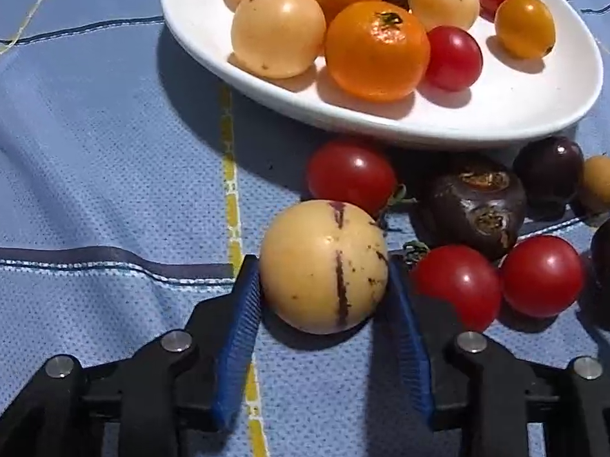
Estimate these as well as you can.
Taking the white plate near (512, 104) as the fixed target, in which direction, right or left, must the blue cloth near (61, 211) travel within the frame?
right
Does the pale yellow fruit near (322, 252) have a width above 7 centimeters? Write 1 for yes and 0 for no.
0
Someone wants to drag the blue cloth near (61, 211) to the pale yellow fruit near (322, 252). Do they drag it right or left in the picture?
right
Pretend the robot grabs the tomato near (455, 275) and brings it to the pale yellow fruit near (322, 252). Does the gripper carry it left or right in the frame?
left
To get the white plate near (512, 104) over to the pale yellow fruit near (322, 252), would it have to move closer to the camera or farther from the camera?
closer
To drag the white plate near (512, 104) across to the tomato near (455, 275), does it go up or down in the image?
down
When the tomato near (455, 275) is the comparison point, does the white plate near (512, 104) sit farther from the camera or closer to it?
farther
Vertical direction only, in the image: which way is the pale yellow fruit near (322, 252) from the white plate near (512, 104), up or down?
down
